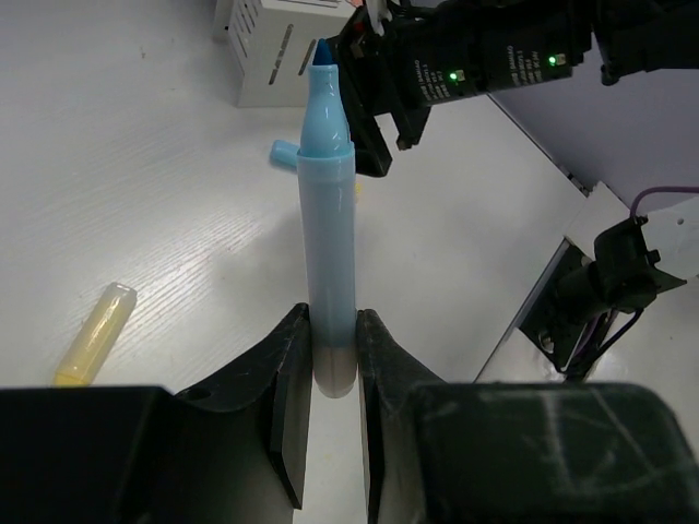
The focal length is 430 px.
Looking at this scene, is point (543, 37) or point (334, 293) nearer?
point (334, 293)

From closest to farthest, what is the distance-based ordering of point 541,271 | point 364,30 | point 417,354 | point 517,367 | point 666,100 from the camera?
point 364,30 → point 417,354 → point 517,367 → point 541,271 → point 666,100

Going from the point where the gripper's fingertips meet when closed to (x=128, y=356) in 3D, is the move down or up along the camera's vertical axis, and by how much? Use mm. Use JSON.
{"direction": "down", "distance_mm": 52}

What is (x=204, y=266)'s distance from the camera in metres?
0.387

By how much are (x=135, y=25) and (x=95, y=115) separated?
0.460ft

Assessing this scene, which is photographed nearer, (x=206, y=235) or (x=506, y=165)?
(x=206, y=235)

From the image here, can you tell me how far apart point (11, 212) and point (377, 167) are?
0.966 feet

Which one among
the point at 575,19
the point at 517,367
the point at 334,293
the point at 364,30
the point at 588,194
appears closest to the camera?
the point at 334,293

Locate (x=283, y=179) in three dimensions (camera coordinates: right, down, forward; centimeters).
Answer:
(-7.6, -9.7, 46.6)

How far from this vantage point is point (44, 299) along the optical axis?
323mm

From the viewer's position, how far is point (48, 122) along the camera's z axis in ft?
1.256

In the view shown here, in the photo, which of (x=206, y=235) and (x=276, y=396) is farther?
(x=206, y=235)

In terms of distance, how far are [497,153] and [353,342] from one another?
0.624 meters

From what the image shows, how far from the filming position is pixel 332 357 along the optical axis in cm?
12.8

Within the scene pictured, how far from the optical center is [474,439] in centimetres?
3.2

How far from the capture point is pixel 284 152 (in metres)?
0.464

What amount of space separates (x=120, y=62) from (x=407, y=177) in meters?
0.345

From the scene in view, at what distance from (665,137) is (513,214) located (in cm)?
28.0

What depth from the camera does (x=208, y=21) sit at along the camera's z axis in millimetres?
520

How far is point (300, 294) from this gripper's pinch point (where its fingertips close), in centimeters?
27.0

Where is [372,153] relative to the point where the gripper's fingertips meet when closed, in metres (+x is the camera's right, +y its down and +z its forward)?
(0.020, -0.099, 0.159)

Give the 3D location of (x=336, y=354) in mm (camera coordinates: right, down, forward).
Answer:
(-5, 26, 128)

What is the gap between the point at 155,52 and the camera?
18.37 inches

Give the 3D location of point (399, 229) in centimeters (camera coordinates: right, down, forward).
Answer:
(5.5, -4.6, 50.4)

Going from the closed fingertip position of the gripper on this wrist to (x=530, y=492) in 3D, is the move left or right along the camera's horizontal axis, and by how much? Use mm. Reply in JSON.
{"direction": "right", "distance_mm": 18}

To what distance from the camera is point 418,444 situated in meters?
0.032

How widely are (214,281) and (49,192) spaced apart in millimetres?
154
